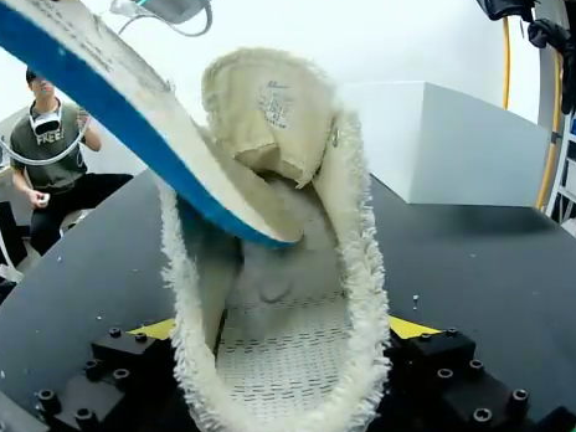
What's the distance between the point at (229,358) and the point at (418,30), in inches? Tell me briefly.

Measured point to point, the point at (229,358) and the point at (418,30) are 68.9 in apart.

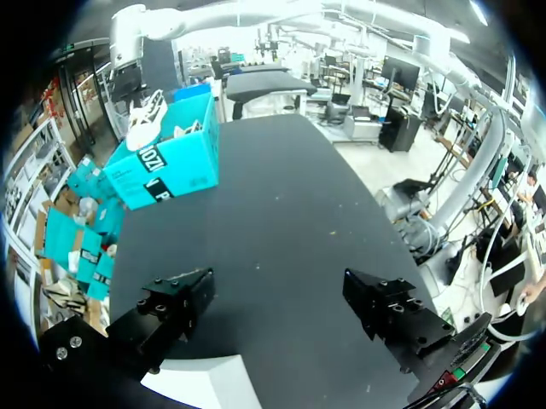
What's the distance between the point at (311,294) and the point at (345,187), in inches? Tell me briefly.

Measured point to point, the point at (311,294) and the point at (345,187) are 11.0 in apart.

